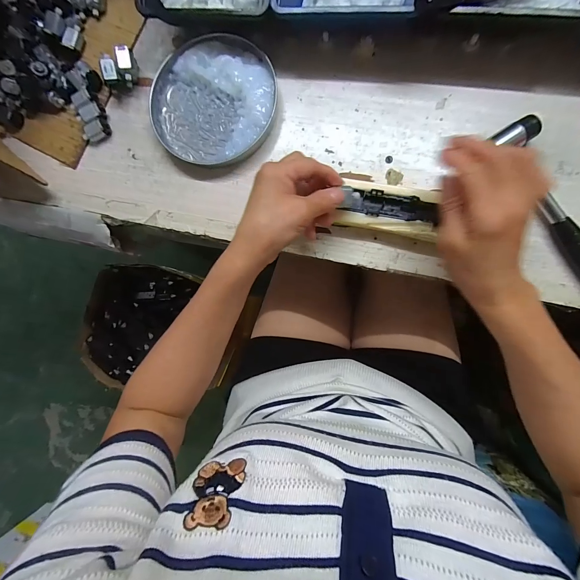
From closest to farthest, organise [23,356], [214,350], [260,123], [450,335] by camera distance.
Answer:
[214,350], [260,123], [450,335], [23,356]

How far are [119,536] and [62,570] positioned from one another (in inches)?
1.21

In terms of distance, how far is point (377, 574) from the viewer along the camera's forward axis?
160mm

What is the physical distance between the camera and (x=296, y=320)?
487mm

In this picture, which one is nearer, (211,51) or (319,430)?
(319,430)

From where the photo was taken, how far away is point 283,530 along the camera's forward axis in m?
0.18

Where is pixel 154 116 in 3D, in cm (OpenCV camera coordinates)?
(-15.7, -20.1, 35.7)

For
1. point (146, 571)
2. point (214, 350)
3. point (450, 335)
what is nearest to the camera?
point (146, 571)

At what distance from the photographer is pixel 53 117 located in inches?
15.15

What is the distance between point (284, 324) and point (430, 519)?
1.071ft

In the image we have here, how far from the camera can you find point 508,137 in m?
0.29

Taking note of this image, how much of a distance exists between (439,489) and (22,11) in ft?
2.13

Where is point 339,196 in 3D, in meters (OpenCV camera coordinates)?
(0.044, -0.083, 0.273)

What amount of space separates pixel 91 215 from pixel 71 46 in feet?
0.67

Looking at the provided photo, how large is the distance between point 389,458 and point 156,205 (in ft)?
1.16

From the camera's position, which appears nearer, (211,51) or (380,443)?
(380,443)

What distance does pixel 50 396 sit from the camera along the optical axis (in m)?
1.22

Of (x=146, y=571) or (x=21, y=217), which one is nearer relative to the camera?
(x=146, y=571)

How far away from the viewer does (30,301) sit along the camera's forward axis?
3.650 feet

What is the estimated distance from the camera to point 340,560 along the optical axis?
0.17 meters

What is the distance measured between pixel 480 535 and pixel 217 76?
0.46 m

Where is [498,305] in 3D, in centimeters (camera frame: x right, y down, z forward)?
(16.2, 1.2, 23.9)

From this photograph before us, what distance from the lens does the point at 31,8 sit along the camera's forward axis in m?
0.37
